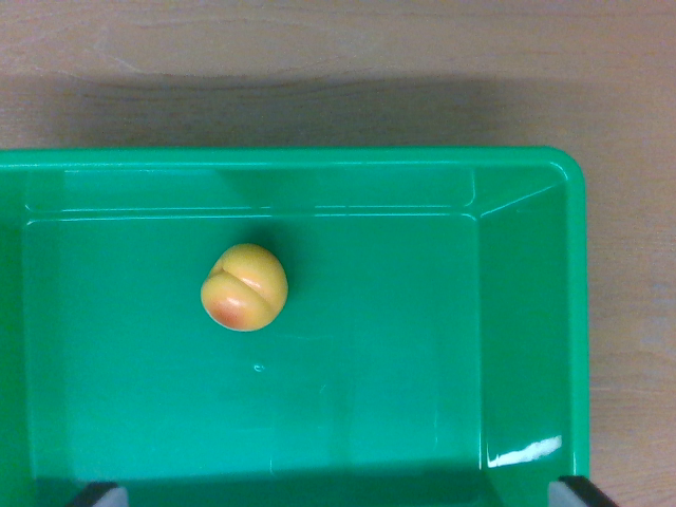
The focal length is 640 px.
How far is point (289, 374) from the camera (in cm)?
49.6
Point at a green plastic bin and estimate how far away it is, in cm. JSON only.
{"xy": [416, 377], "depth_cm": 50.2}
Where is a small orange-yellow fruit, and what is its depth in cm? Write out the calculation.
Location: (245, 289)
Endpoints: (223, 325), (271, 252)
Size in the image = sqrt((271 - 223)**2 + (325 - 252)**2) = 87 px
True size ~ 6.1 cm
Depth = focal length * true size / size in the image = 640 * 6.1 / 87 = 44.9 cm
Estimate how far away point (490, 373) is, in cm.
49.1
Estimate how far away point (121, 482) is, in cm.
49.0
